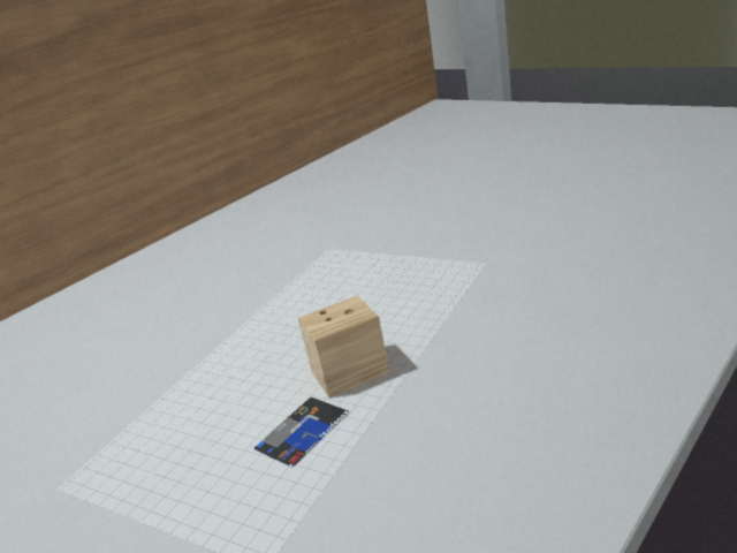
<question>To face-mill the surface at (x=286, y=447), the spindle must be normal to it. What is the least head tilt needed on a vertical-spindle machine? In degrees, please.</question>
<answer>0</answer>
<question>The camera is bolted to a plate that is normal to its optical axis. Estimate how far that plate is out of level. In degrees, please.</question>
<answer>62</answer>
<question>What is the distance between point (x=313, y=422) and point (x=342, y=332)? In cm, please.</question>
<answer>9.3</answer>
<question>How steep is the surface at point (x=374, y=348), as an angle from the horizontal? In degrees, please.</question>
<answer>90</answer>
